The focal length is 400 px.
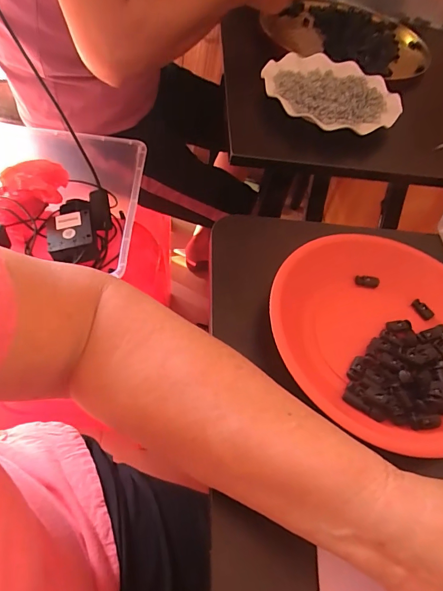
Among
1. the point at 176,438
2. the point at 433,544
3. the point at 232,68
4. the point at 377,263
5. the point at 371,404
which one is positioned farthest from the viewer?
the point at 232,68

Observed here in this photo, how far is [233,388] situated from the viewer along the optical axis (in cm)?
22.9

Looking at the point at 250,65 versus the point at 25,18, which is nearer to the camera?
the point at 25,18

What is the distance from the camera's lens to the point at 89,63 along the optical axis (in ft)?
1.67

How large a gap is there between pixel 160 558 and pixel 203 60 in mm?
1252

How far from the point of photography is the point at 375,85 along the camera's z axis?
0.55 meters

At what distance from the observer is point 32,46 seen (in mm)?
624

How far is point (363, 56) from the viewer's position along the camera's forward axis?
627 mm

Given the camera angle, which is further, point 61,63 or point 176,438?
point 61,63

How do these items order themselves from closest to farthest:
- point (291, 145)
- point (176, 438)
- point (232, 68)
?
point (176, 438)
point (291, 145)
point (232, 68)

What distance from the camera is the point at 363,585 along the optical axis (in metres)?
0.23

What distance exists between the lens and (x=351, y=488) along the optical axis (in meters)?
0.19

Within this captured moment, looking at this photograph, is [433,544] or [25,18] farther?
[25,18]

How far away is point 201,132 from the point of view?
3.443 ft

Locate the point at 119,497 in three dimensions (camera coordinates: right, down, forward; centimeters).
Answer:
(-9.4, 18.5, 36.2)

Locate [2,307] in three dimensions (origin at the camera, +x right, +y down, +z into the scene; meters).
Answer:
(-0.113, 0.006, 0.204)

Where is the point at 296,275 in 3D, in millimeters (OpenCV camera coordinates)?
(65, -17, 342)

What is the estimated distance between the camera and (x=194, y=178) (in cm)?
114.2

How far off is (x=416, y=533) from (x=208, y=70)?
51.98 inches

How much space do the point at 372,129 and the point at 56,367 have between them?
1.487ft

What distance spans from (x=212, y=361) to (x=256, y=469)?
0.07 metres

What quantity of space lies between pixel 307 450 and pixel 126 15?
1.755 ft

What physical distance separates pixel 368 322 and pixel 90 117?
621 millimetres
